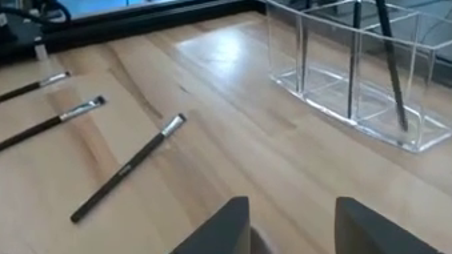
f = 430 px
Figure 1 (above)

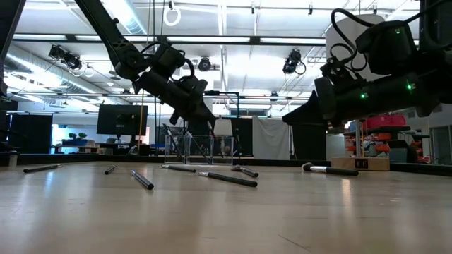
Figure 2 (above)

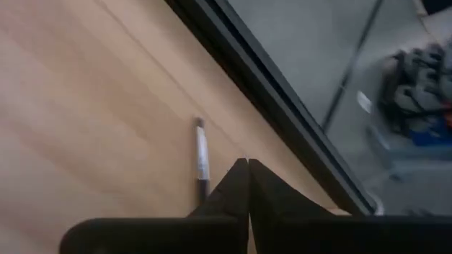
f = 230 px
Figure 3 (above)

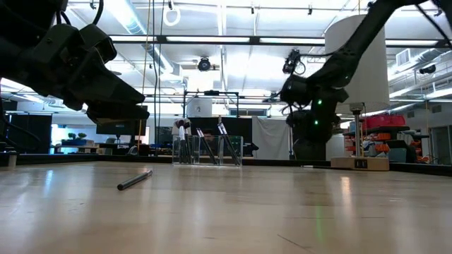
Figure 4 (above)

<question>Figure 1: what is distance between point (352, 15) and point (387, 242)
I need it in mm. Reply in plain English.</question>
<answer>Going straight from point (352, 15) to point (387, 242) covers 308 mm.</answer>
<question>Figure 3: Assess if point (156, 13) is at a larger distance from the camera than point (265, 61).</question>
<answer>no</answer>
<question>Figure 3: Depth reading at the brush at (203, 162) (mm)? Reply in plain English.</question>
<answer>The distance between the camera and the brush at (203, 162) comes out to 147 mm.</answer>
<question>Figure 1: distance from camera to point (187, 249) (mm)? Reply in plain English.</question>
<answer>The depth of point (187, 249) is 74 mm.</answer>
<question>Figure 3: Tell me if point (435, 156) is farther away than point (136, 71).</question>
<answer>yes</answer>
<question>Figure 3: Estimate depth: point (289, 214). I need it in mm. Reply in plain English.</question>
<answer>Looking through the camera, point (289, 214) is about 60 mm away.</answer>
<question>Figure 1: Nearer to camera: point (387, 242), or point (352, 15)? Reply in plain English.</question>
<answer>Between point (387, 242) and point (352, 15), the lens is nearest to point (387, 242).</answer>
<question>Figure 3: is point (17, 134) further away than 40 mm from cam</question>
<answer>yes</answer>
